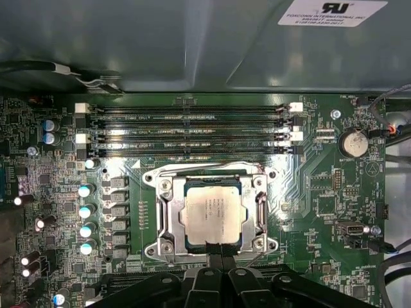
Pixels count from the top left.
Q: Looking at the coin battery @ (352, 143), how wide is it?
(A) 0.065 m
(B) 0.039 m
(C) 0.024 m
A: C
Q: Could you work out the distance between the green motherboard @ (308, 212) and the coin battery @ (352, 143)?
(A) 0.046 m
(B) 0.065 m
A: B
